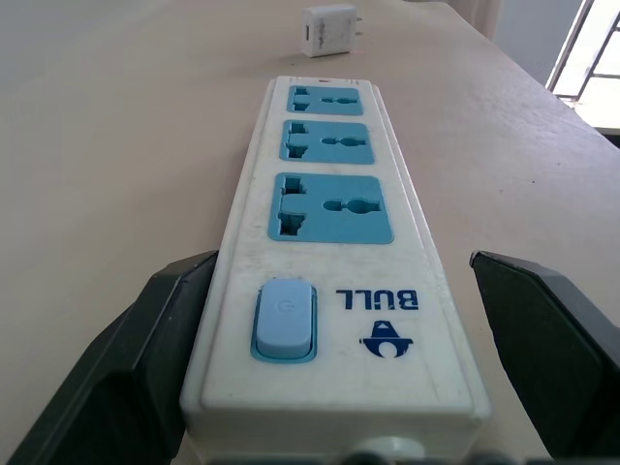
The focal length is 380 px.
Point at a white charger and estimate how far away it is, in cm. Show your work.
Position in the image: (330, 32)
Edge pixels: (302, 31), (355, 31)
Size in the image = 355 − 302 = 53 px
Actual size ≈ 4.5 cm
Distance = focal length × actual size / size in the image = 380 × 4.5 / 53 = 32.3 cm
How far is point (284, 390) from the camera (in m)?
0.065
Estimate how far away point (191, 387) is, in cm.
6.6
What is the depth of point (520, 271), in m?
0.079
